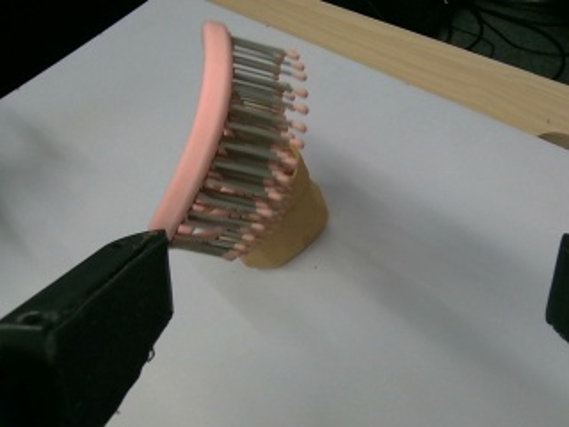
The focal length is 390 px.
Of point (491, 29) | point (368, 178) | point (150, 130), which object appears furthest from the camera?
point (491, 29)

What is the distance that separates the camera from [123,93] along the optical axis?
0.461 meters

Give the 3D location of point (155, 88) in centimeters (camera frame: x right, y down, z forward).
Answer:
(-14.5, -14.2, 45.2)

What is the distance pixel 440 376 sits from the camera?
23.3 cm

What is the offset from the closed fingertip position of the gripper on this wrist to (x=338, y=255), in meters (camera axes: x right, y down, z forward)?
(0.023, 0.025, 0.182)

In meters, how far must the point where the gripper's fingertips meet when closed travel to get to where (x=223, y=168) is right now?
0.055

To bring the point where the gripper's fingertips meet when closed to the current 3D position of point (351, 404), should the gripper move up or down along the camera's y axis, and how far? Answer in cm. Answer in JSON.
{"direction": "down", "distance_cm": 11.3}

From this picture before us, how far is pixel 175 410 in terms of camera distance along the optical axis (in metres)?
0.263

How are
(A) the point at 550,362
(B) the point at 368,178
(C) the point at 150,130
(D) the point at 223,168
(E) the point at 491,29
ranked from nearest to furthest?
(D) the point at 223,168, (A) the point at 550,362, (B) the point at 368,178, (C) the point at 150,130, (E) the point at 491,29

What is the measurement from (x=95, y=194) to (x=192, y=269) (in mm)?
142

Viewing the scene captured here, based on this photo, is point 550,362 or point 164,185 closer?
point 550,362

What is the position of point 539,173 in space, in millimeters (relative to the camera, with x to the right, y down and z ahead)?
(202, -32, 288)

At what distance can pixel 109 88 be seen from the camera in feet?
1.550

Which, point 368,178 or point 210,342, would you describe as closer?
point 210,342

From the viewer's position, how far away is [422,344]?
24.5cm

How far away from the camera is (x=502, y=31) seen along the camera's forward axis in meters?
1.385

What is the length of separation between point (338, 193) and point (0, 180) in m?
0.355

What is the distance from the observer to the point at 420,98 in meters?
0.356

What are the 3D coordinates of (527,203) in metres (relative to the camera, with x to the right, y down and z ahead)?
(0.185, -0.007, 0.278)

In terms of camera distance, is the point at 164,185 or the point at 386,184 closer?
the point at 386,184

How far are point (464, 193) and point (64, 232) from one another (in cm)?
35.0

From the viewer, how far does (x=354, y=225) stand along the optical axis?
303mm

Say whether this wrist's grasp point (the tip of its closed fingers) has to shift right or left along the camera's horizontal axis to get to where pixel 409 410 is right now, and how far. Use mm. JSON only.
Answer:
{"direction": "right", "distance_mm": 57}

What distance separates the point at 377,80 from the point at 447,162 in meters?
0.121

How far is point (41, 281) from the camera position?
34.4 cm

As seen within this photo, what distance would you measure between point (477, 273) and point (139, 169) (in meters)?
0.315

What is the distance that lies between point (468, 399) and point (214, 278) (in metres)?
0.195
